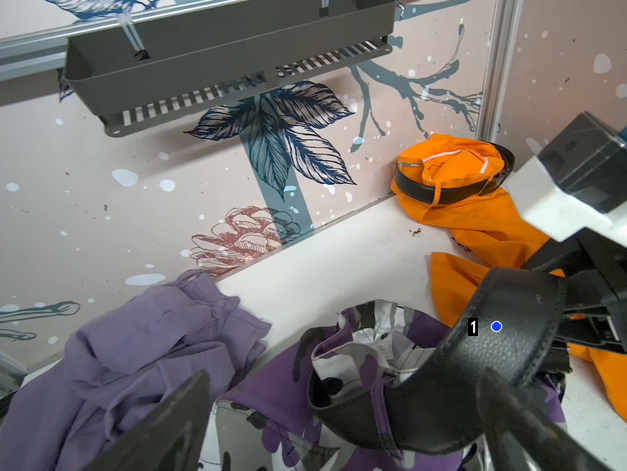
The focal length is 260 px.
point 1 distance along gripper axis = 0.033 m
